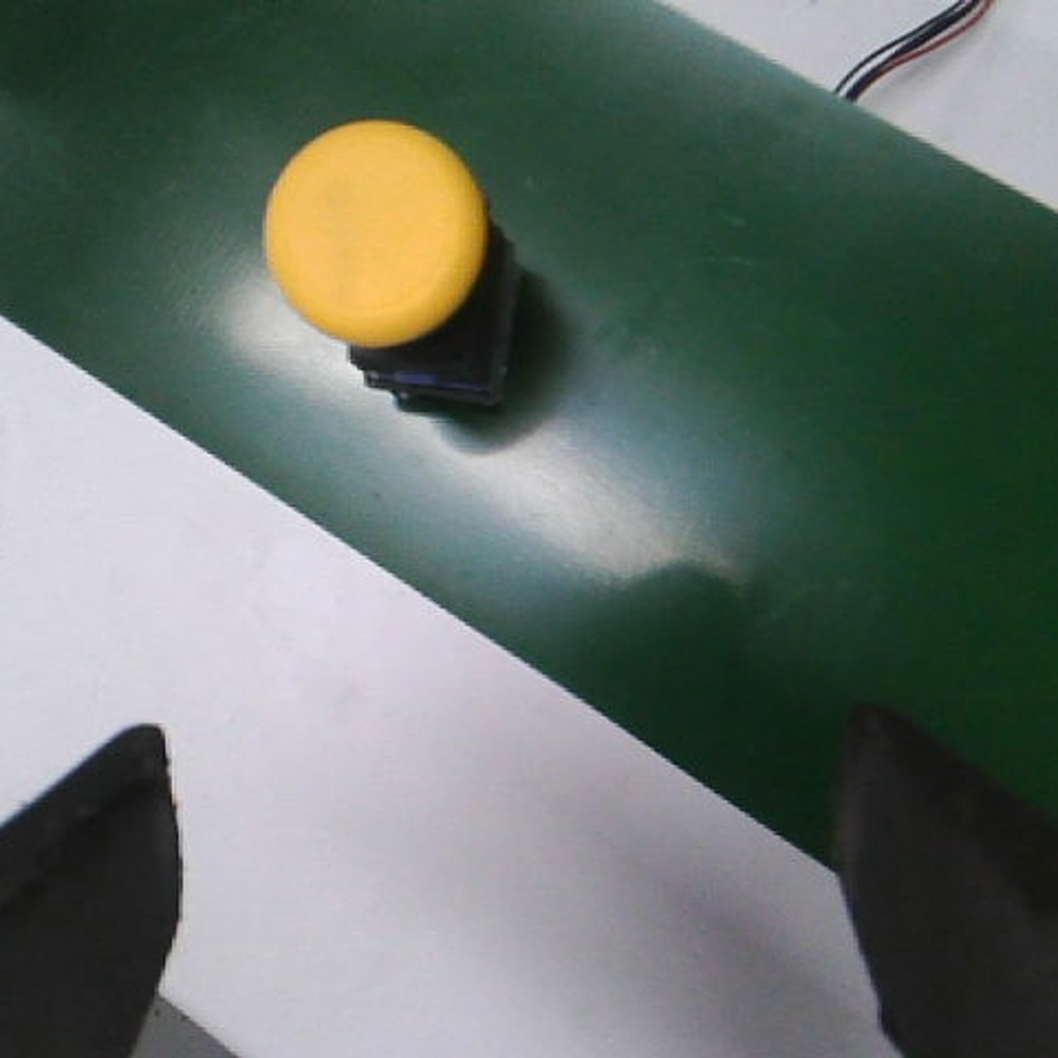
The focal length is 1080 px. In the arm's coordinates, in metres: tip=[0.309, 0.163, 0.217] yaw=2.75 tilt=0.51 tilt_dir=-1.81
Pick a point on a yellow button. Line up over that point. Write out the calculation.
Yellow button: at (378, 214)
Spot straight below the gripper: (582, 712)
Gap right in the picture ~ -0.027 m
Gap up in the picture ~ 0.089 m
Picture right, in the arm's axes = (cos(yaw), sin(yaw)) = (cos(2.75), sin(2.75)) = (-0.924, 0.382)
Picture up, in the arm's axes = (-sin(yaw), cos(yaw)) = (-0.382, -0.924)
Move = gap right * picture right + gap up * picture up = -0.027 * (-0.924, 0.382) + 0.089 * (-0.382, -0.924) = (-0.009, -0.093) m
Target = tip + move = (0.309, 0.163) + (-0.009, -0.093) = (0.300, 0.070) m
Length of the move = sqrt((-0.009)**2 + (-0.093)**2) = 0.093 m
Lined up before the move (within 0.02 m)? 0.093 >= 0.02, so no
